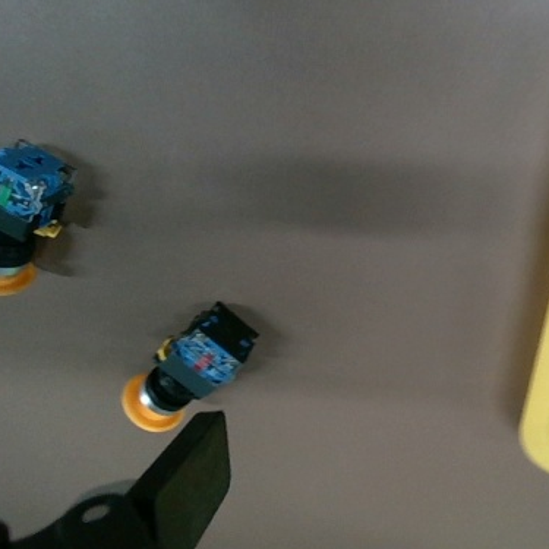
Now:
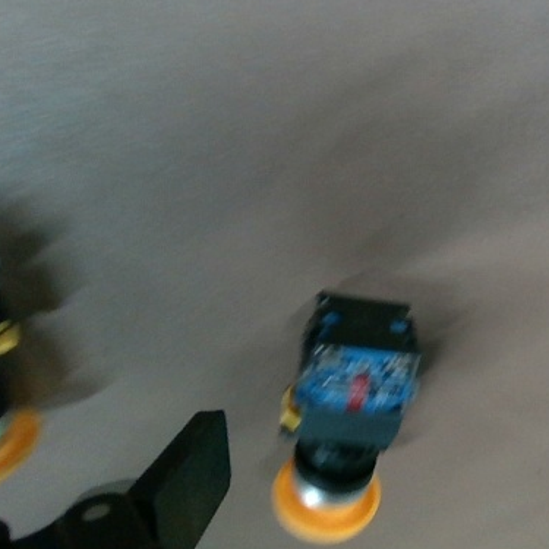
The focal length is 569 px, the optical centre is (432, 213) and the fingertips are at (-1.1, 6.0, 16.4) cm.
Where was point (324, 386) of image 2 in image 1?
[189, 349]
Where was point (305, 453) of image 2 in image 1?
[157, 374]
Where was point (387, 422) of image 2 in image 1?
[208, 385]
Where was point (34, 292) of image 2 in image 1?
[82, 215]
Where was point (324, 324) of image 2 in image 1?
[209, 319]
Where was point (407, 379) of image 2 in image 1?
[230, 372]
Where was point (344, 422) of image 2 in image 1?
[187, 372]
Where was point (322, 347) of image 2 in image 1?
[199, 331]
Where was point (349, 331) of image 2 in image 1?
[218, 332]
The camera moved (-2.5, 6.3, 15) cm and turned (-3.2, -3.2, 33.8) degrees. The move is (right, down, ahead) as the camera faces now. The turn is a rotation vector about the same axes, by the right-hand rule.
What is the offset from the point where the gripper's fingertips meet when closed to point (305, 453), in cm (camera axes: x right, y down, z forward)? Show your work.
Match in image 1: (157, 374)
Lens distortion: small, but the parallax is too slight for a reliable depth
Depth ≈ 19.3 cm
Right of the camera = (x − centre x) × depth / focal length = (305 − 432) × 19.3 / 569 = -4.3 cm
Down from the camera = (y − centre y) × depth / focal length = (453 − 213) × 19.3 / 569 = 8.1 cm
From the fingertips = (right, down, depth) − fingertips = (-4.3, 8.1, 19.3) − (-1.1, 6.0, 16.4) = (-3.2, 2.1, 2.9) cm
Between the fingers? no
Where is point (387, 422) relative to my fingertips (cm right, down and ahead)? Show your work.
Match in image 1: (208, 385)
Lens distortion: small
Without the rotation = (208, 385) rotated by (3.2, 3.2, -33.8) degrees = (365, 433)
Parallax in x = 365 − 387 = -22 px
Pixels from centre = 365 − 432 = -67 px
Depth = (focal length × move right − pixels from centre × move ahead) / parallax = (569 × (-2.5) − (-67) × 15) / (-22) = (-1422.5 − (-1005)) / (-22) = -417.5 / (-22) = 19.0 cm
Right of the camera = (x − centre x) × depth / focal length = (387 − 432) × 19.0 / 569 = -1.5 cm
Down from the camera = (y − centre y) × depth / focal length = (422 − 213) × 19.0 / 569 = 7.0 cm
From the fingertips = (right, down, depth) − fingertips = (-1.5, 7.0, 19.0) − (-1.1, 6.0, 16.4) = (-0.4, 1.0, 2.6) cm
Between the fingers? no
